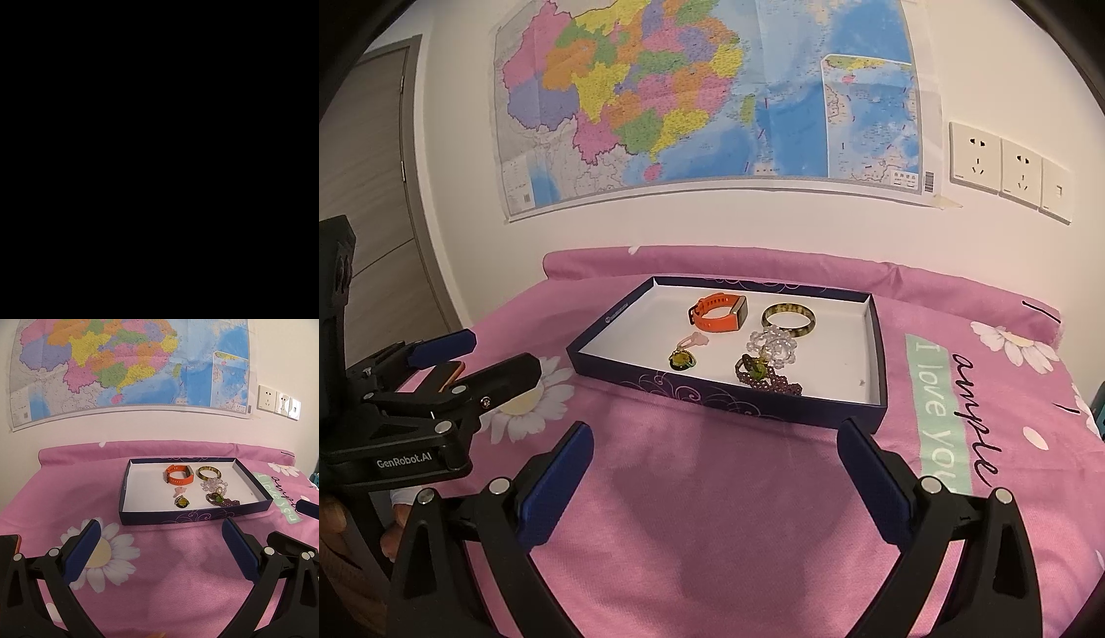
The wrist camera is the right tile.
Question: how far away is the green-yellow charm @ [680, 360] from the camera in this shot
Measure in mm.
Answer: I'd estimate 292 millimeters.

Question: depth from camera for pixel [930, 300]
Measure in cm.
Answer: 34.5 centimeters, roughly.

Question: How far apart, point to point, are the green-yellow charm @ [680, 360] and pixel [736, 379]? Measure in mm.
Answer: Just about 58 millimeters.

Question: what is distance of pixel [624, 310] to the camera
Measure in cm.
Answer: 37.1 centimeters from the camera.

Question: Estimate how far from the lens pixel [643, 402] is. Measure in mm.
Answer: Looks like 259 millimeters.

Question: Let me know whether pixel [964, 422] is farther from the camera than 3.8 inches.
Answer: Yes.

